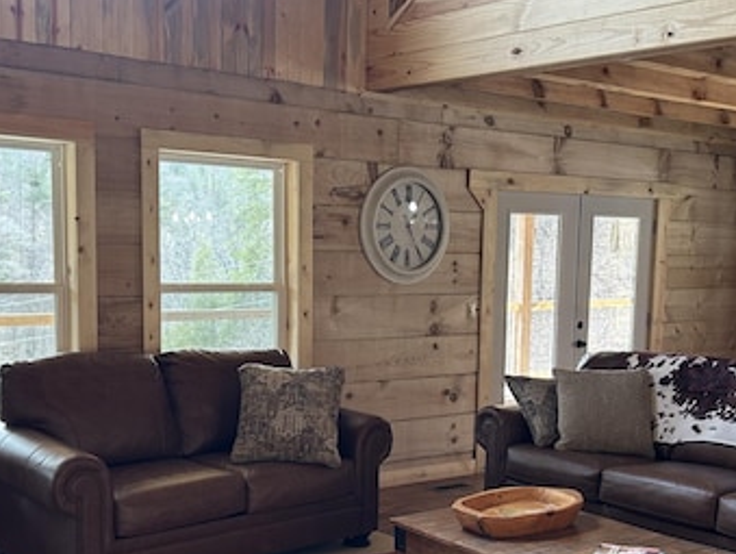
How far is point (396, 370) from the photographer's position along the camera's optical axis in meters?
5.85

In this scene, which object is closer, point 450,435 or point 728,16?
point 728,16

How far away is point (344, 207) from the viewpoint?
18.3 ft

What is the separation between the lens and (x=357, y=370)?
5.67m

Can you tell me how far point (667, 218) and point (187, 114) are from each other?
152 inches

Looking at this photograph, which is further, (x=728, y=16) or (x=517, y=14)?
(x=517, y=14)

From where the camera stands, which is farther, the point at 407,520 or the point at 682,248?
the point at 682,248

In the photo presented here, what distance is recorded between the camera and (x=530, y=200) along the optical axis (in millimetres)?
6447

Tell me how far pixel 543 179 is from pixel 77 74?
120 inches

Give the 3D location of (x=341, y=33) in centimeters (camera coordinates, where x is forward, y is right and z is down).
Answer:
(548, -14, -130)

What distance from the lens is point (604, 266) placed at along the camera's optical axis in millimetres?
6932

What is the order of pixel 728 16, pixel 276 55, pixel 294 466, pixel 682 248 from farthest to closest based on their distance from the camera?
pixel 682 248 → pixel 276 55 → pixel 294 466 → pixel 728 16

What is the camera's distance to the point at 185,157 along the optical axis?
16.6 feet

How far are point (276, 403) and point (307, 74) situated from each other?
6.12 feet

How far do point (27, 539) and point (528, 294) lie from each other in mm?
3629

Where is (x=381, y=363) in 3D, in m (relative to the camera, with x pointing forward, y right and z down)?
(5.77, 0.08, 0.51)

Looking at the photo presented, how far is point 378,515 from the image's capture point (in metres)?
4.99

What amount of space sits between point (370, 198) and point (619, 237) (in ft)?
7.35

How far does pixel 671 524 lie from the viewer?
163 inches

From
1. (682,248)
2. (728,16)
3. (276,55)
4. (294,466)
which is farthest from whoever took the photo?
(682,248)

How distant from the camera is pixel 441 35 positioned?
501cm

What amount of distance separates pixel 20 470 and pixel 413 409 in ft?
8.69

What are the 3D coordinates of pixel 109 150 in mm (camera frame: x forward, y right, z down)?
(4748, -1208, -582)
